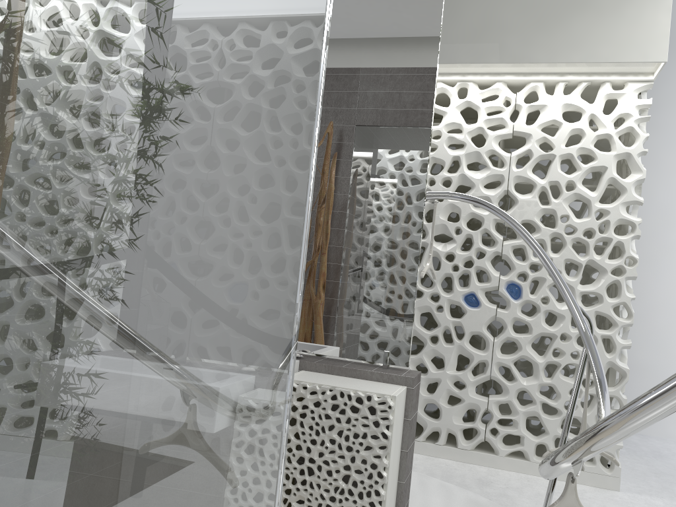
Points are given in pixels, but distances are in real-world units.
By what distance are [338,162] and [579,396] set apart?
296cm

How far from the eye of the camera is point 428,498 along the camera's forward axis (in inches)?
135

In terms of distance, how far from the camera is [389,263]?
8.83 ft

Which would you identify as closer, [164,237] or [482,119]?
[164,237]

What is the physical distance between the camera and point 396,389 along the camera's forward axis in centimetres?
242

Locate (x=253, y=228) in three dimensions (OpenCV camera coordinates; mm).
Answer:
(-123, -36, 856)

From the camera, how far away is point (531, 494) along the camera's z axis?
4123 millimetres

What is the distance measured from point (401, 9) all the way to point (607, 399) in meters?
2.13

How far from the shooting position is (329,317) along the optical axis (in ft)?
9.04

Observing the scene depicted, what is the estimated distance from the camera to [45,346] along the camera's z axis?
0.49 m

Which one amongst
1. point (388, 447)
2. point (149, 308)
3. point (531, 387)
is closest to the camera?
point (149, 308)

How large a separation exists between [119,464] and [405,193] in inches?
87.1

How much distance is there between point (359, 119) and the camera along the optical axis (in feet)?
9.10

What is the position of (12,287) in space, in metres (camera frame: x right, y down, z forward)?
(-0.25, 0.03, 0.45)

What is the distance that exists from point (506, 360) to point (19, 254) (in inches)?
180

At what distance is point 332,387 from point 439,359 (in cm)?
379

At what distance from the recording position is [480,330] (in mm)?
4729

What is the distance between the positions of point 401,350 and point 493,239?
2.65m

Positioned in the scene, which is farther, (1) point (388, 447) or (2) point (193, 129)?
(1) point (388, 447)

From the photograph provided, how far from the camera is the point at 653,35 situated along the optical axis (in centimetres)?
413

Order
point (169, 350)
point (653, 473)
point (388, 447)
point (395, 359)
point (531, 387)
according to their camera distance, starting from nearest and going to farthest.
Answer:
point (169, 350) < point (388, 447) < point (395, 359) < point (531, 387) < point (653, 473)

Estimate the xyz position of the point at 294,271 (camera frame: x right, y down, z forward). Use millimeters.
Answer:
(-77, 32, 1028)

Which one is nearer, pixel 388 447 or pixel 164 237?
pixel 164 237
